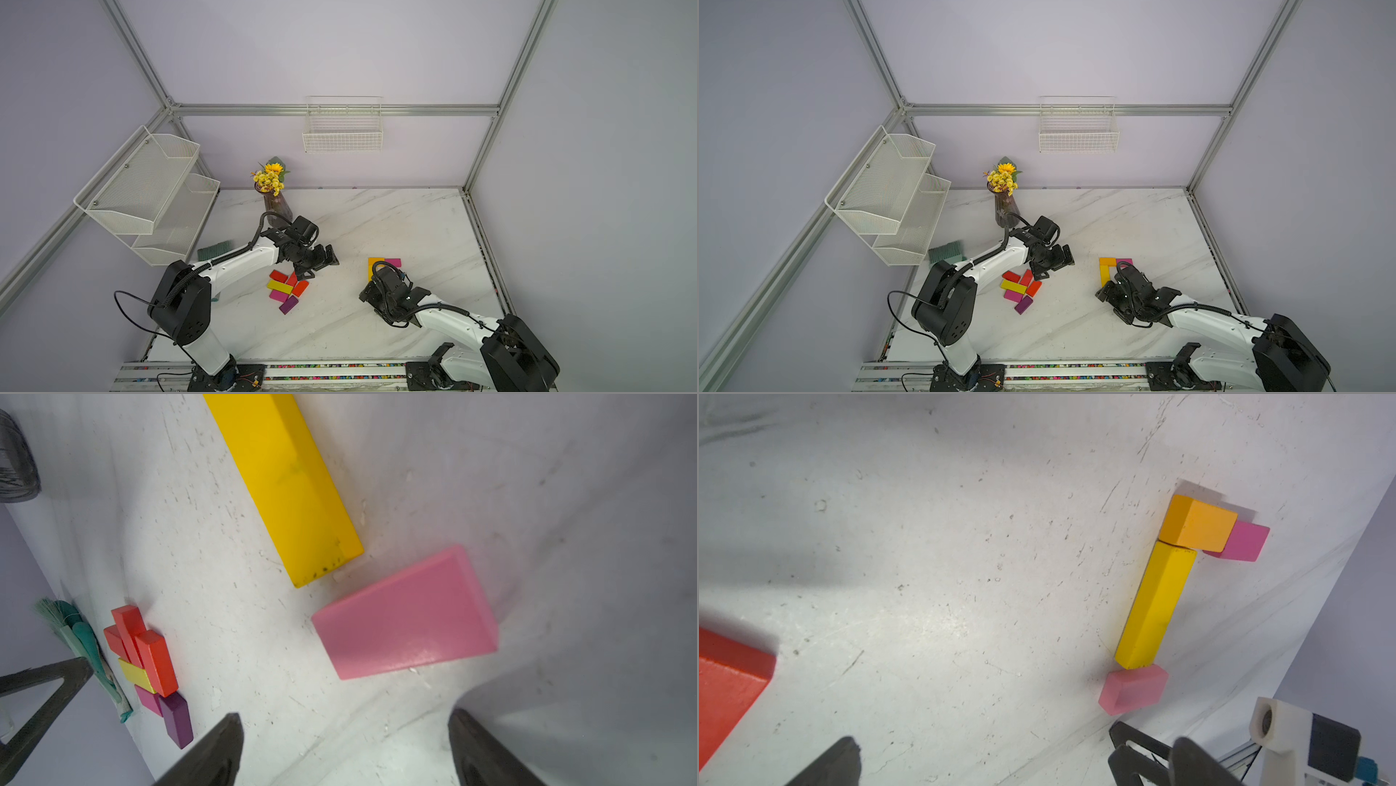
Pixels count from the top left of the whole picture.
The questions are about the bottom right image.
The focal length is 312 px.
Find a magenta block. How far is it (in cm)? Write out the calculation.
Position in the image: (1246, 541)
Edge pixels: (1232, 560), (1239, 520)
Apparent span = sqrt((1239 - 1232)^2 + (560 - 520)^2) = 41 px
Actual span: about 3.0 cm
Depth = focal length * actual span / apparent span = 312 * 3.0 / 41 = 22.8 cm
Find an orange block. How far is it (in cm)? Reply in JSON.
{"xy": [1196, 523], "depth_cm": 20.6}
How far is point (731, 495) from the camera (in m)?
0.102
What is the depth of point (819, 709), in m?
0.144
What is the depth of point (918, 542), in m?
0.138
